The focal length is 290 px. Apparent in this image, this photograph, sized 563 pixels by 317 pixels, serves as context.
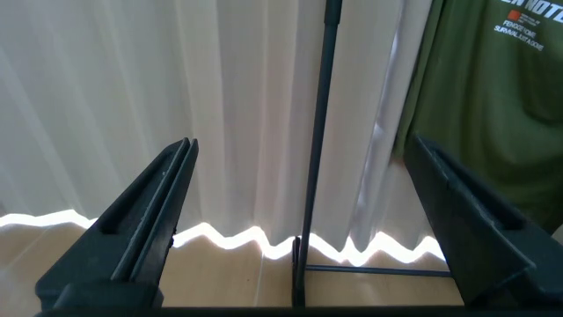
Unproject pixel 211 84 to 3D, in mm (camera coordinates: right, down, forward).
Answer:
(-165, -177, 725)

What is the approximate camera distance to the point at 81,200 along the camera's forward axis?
100.7 cm

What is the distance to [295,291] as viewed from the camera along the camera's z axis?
85.3 centimetres

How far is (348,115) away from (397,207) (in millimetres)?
375

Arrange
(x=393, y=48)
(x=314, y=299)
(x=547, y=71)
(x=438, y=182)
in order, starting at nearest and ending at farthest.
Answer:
(x=438, y=182)
(x=547, y=71)
(x=393, y=48)
(x=314, y=299)

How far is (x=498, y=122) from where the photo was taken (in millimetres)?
554

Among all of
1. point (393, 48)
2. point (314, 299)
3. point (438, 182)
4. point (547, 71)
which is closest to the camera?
point (438, 182)

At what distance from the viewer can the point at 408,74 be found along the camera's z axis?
0.658m

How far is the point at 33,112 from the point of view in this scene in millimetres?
821

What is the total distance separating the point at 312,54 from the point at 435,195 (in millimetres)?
588

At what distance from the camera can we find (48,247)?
101.4 centimetres

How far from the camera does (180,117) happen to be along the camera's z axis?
809 millimetres

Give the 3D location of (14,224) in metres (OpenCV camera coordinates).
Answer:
(-0.987, 0.258, 1.090)

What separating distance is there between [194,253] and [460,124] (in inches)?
34.60

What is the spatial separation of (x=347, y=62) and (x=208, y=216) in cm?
67.9

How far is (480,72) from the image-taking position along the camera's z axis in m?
0.564

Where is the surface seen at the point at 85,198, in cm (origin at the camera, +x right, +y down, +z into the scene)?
(-66.3, 14.8, 100.0)

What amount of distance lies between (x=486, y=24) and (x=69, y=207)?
132.0 cm

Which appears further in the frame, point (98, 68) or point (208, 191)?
point (208, 191)

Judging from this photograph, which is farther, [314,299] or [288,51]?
[314,299]

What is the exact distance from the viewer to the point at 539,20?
0.474 meters

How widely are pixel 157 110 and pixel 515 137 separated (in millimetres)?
809

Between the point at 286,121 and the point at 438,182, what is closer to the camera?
the point at 438,182
